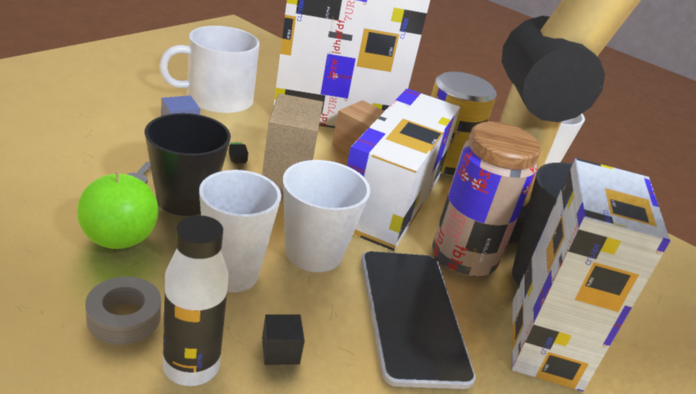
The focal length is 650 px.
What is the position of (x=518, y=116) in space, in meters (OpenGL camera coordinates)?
(0.170, 0.081, -0.648)

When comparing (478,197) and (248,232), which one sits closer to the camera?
(248,232)

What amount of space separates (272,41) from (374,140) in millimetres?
491

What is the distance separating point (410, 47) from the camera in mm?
788

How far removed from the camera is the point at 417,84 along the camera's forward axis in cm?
291.2

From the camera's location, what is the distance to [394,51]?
79.0 centimetres

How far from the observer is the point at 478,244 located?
0.615 m

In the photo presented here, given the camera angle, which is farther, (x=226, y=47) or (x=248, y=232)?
(x=226, y=47)

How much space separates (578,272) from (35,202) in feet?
1.614

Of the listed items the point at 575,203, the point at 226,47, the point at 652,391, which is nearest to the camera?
the point at 575,203

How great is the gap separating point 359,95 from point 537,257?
0.345m

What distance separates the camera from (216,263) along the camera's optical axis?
0.431 metres

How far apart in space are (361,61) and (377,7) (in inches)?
2.73

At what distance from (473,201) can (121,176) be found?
0.317 meters

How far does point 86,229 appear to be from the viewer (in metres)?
0.557

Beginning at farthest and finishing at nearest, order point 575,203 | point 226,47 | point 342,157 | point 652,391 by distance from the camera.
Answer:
point 226,47 > point 342,157 > point 652,391 > point 575,203

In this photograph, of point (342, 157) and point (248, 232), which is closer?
point (248, 232)

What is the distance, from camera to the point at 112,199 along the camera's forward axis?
21.66 inches

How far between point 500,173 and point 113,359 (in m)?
0.352

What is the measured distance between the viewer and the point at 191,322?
1.453ft

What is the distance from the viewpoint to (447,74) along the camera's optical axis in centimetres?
77.9

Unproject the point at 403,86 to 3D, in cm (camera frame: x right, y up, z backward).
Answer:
(7.0, 13.9, -81.7)

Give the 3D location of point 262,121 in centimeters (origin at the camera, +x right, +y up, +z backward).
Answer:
(-11.0, 9.7, -83.1)
